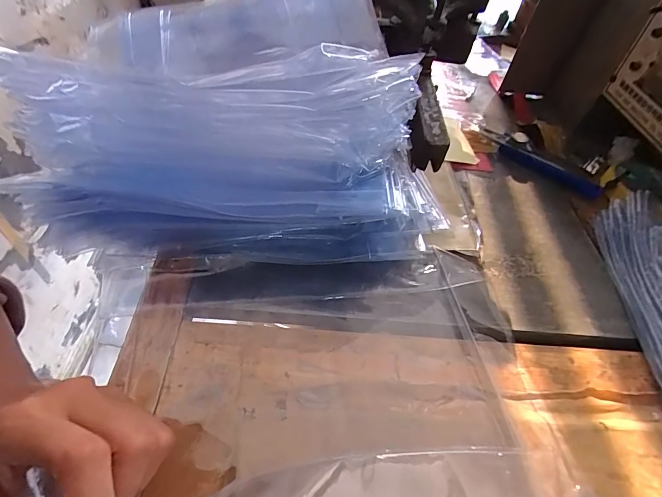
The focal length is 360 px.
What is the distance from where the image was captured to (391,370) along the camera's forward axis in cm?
27.4

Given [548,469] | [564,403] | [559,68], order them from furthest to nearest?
[559,68] > [564,403] > [548,469]

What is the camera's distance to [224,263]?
0.971 feet

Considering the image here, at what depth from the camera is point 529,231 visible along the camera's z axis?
0.38 meters

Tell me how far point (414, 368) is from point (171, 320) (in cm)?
18.9

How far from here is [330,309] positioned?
0.968ft

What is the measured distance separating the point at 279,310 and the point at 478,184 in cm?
28.3

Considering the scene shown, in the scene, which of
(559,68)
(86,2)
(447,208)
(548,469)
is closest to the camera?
(548,469)

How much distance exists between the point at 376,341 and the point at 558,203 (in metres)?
0.29

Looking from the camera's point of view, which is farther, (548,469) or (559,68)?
(559,68)

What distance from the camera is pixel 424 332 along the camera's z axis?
29.7 cm

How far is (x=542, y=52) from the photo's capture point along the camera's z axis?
522mm

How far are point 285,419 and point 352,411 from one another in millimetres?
47

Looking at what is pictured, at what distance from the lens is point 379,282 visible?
12.26 inches

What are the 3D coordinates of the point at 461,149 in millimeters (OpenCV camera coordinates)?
(164, -125, 456)

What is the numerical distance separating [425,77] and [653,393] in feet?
1.13

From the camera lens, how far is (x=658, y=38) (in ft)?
1.24

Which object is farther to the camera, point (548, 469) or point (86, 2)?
point (86, 2)

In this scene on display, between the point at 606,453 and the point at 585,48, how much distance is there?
0.53m

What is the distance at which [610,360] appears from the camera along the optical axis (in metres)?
0.30

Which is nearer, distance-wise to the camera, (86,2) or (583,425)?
(583,425)

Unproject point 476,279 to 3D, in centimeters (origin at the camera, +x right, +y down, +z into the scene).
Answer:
(13.2, 2.9, 32.8)

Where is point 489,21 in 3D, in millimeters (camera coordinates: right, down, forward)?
(303, -433, 690)
